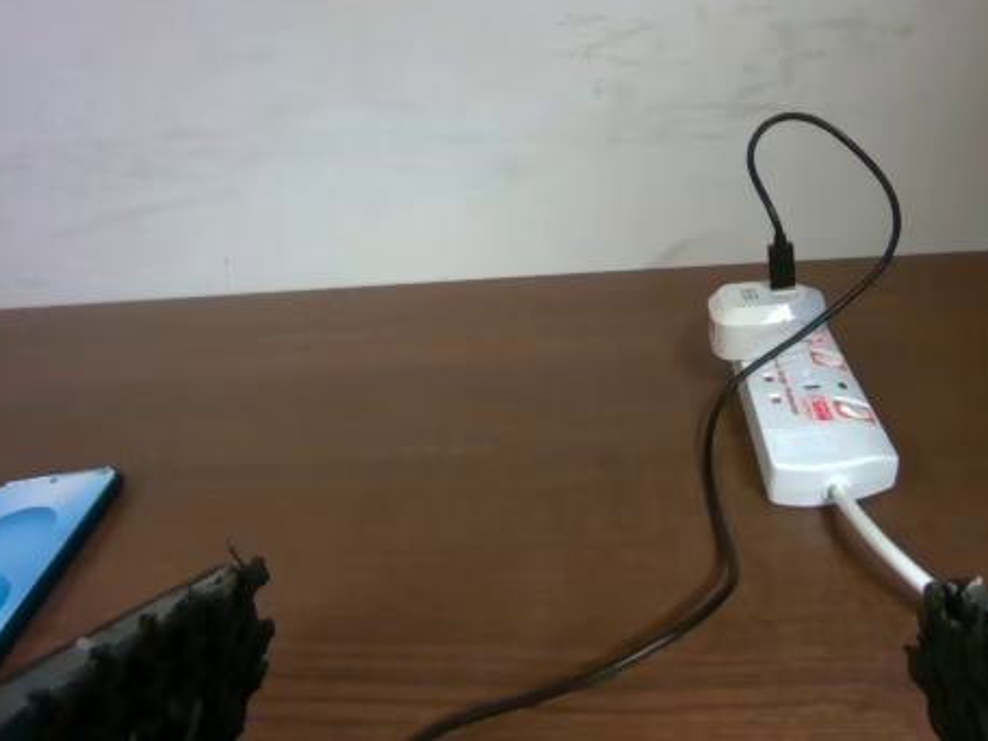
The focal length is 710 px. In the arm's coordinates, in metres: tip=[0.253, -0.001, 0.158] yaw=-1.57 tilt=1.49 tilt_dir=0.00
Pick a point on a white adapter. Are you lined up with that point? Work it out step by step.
White adapter: pixel (824, 447)
Spot straight below the gripper: below the image
Error right in the image ≈ 0.100 m
Error up in the image ≈ 0.217 m
Image right, in the arm's axes = (cos(yaw), sin(yaw)) = (cos(-1.57), sin(-1.57)) = (0.001, -1.000)
Image up, in the arm's axes = (-sin(yaw), cos(yaw)) = (1.000, 0.001)
Move = error right × image right + error up × image up = 0.100 × (0.001, -1.000) + 0.217 × (1.000, 0.001) = (0.217, -0.100) m
Target = tip + move = (0.253, -0.001) + (0.217, -0.100) = (0.470, -0.101) m
Distance to move = √(0.217² + (-0.100)²) = 0.239 m
Lined up (within 0.02 m)? 0.239 ≥ 0.02, so no
